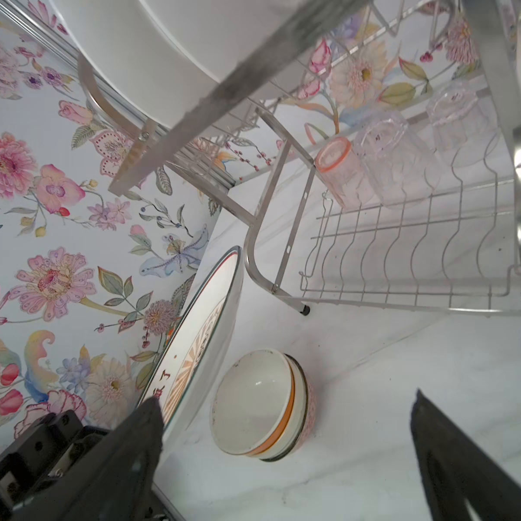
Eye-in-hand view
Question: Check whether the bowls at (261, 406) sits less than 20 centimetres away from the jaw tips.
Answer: no

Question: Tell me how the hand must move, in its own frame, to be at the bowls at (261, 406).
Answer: 2.7 centimetres to the left, 26.5 centimetres down, 19.6 centimetres forward

